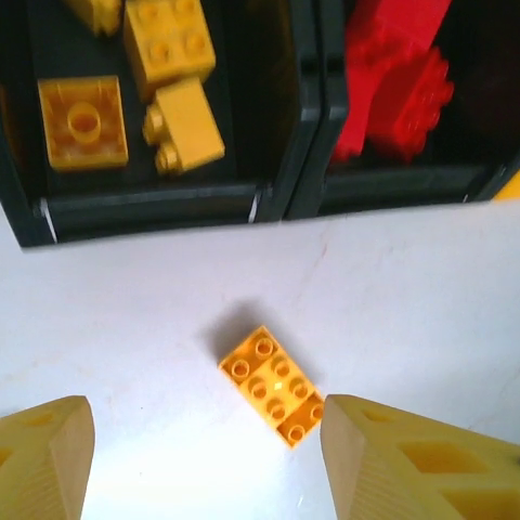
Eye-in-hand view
[request] A person facing toward the camera: which side of the yellow-orange studded plastic brick at (268, 378) is the yellow plastic lego brick at (179, 121) on for them, right or left?
[reply] right
[request] Would the yellow plastic lego brick at (179, 121) survive a crop that discards the right half of the image?
[reply] yes
